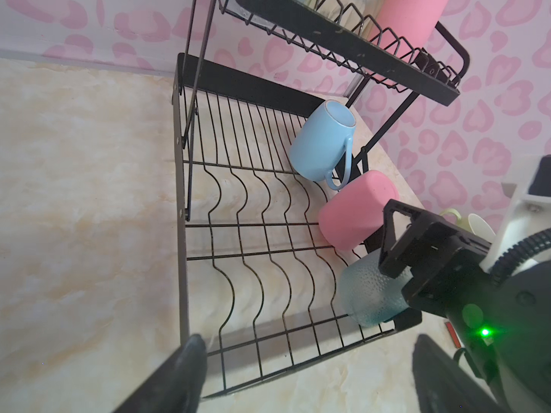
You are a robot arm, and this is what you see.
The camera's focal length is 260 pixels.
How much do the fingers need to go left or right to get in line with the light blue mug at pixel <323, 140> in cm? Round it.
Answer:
2 right
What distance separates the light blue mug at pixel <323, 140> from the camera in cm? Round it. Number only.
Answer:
38
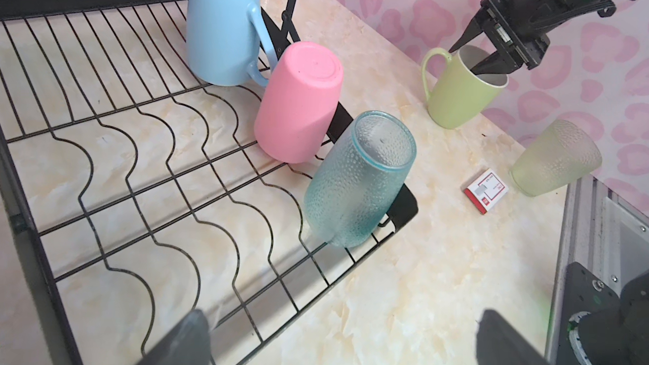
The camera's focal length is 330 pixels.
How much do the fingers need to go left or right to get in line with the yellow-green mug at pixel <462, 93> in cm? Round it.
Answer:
17 right
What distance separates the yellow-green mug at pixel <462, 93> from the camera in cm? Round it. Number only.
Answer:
47
